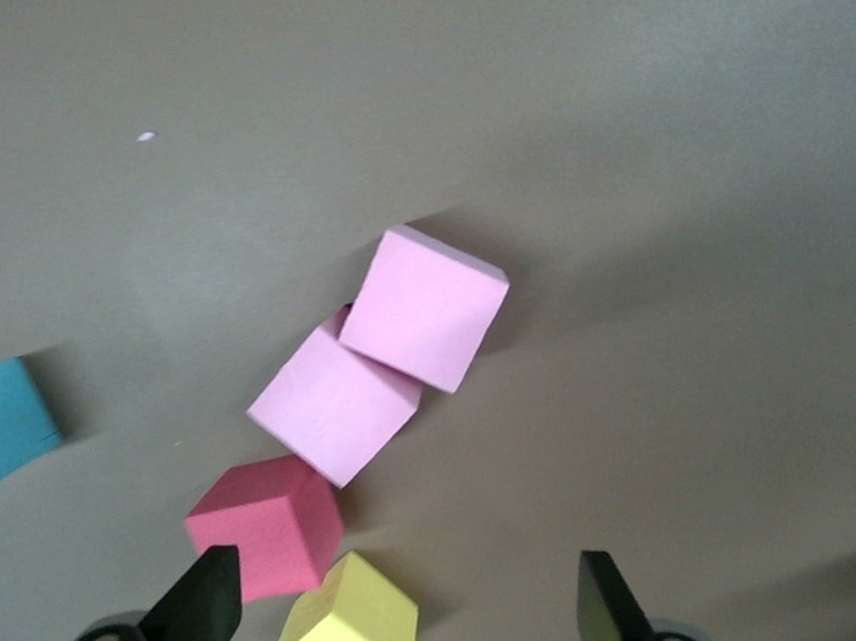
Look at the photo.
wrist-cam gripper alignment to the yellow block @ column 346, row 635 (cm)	4.7 left, 10.7 down
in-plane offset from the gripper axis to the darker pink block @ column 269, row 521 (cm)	8.5 left, 3.6 down
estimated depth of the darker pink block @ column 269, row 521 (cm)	30.7
